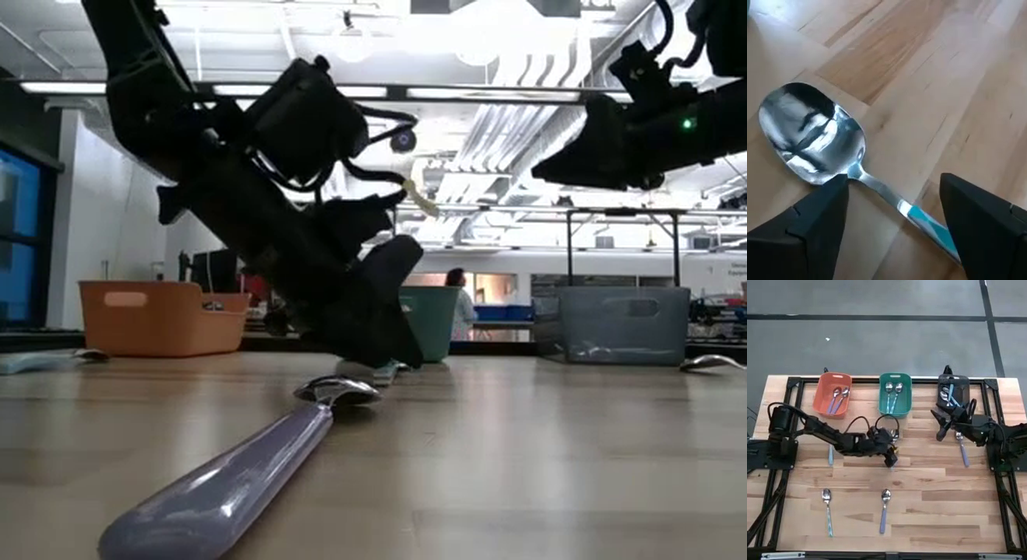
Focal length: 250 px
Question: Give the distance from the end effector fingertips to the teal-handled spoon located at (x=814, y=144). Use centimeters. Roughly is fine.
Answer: Around 4 cm to the teal-handled spoon located at (x=814, y=144).

